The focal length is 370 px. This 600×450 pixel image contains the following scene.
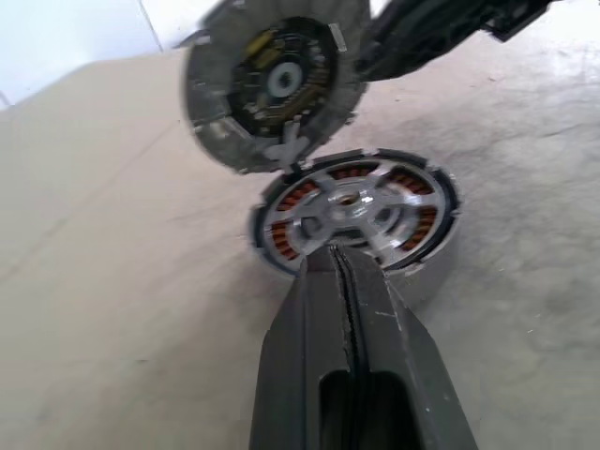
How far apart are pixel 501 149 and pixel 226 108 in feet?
0.558

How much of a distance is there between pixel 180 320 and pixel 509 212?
6.81 inches

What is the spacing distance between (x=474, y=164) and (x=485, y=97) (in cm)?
8.9

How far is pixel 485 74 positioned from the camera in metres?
0.300

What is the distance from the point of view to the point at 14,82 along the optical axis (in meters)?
0.593

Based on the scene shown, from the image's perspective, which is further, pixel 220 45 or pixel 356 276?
pixel 220 45

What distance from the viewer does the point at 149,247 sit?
0.758 ft

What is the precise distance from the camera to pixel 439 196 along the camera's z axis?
0.167 meters

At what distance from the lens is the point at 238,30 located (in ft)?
0.436

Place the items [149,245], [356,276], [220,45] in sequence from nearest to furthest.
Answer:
1. [356,276]
2. [220,45]
3. [149,245]

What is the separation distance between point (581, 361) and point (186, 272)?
7.14 inches

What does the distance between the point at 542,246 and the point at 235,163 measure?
5.69 inches

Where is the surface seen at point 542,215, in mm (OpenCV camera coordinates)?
(118, -5, 179)

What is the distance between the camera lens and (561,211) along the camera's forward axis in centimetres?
17.9

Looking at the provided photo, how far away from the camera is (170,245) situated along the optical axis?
0.227 m

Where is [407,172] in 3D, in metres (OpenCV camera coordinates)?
(0.052, -0.026, 0.180)

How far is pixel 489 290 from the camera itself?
154 mm

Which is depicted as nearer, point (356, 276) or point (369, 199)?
point (356, 276)

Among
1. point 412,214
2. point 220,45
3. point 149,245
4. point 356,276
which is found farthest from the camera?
point 149,245

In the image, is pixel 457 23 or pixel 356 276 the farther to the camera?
pixel 457 23

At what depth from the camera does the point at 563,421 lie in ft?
0.376

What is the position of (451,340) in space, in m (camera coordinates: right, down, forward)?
(0.058, 0.044, 0.141)

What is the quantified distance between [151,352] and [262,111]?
123 millimetres
